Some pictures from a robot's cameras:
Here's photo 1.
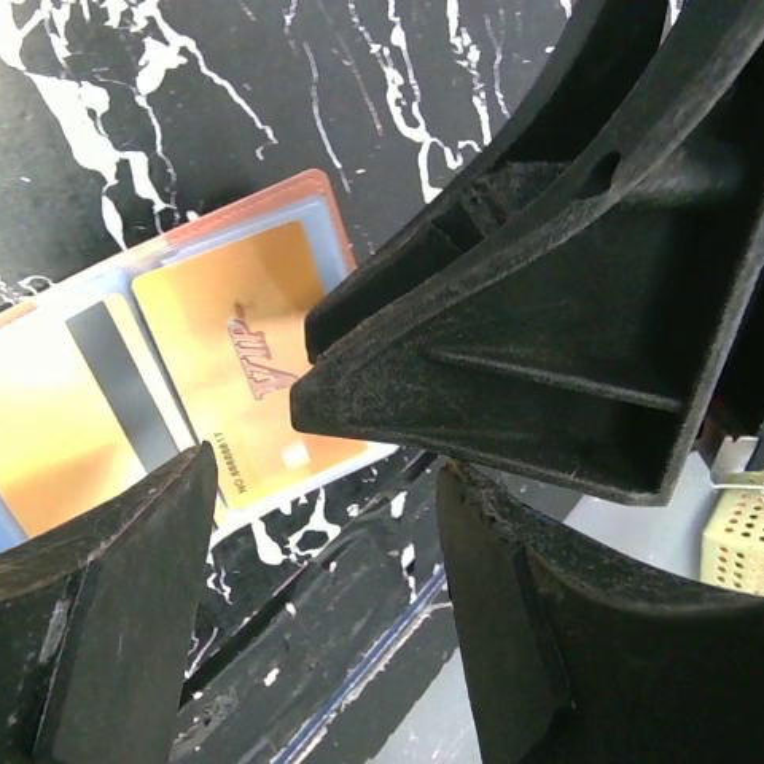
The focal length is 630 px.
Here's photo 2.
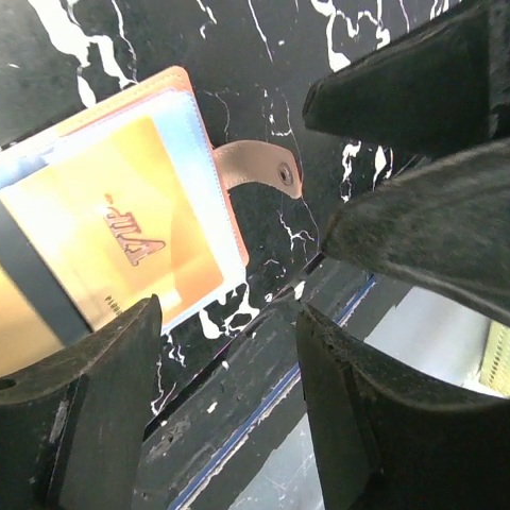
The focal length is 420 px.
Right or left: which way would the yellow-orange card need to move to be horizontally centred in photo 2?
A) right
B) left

A

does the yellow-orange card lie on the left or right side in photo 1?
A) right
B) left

B

